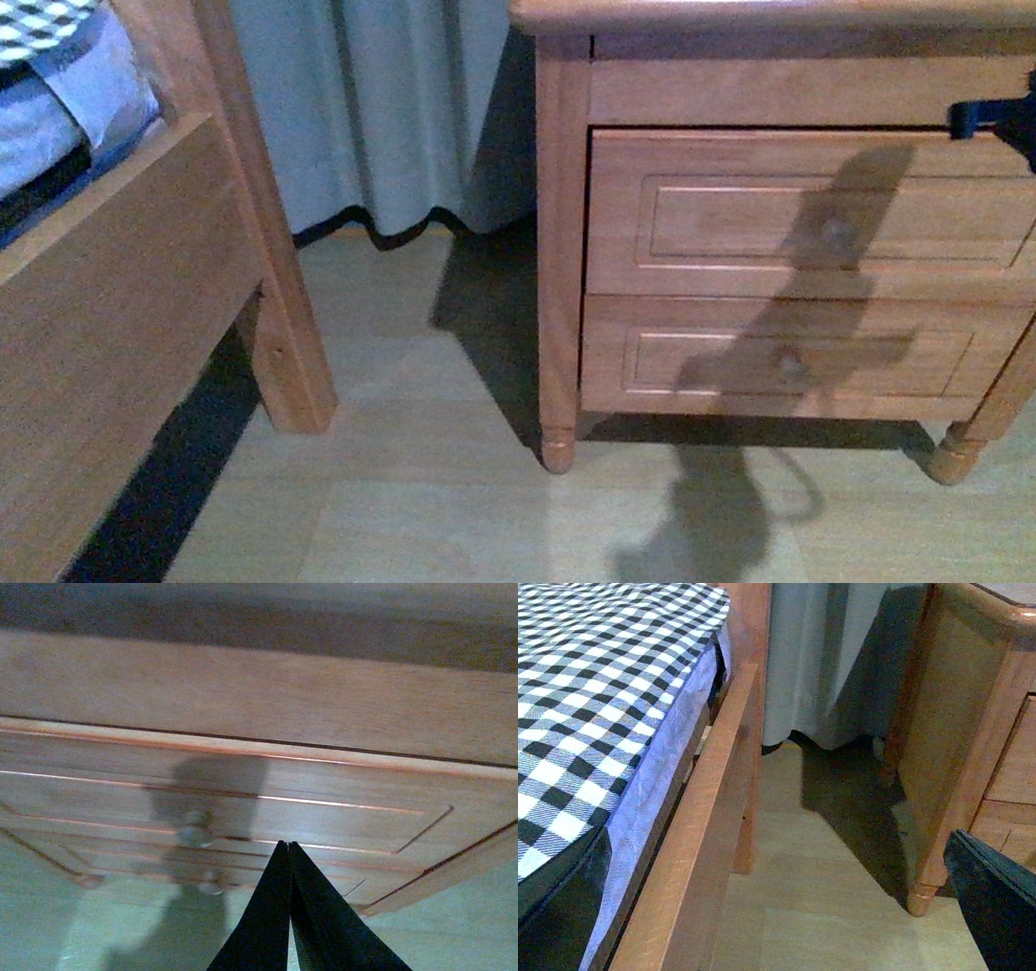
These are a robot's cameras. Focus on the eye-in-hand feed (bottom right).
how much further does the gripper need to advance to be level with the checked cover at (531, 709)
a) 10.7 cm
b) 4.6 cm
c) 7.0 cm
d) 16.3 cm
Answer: a
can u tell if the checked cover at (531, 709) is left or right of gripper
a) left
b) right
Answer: a
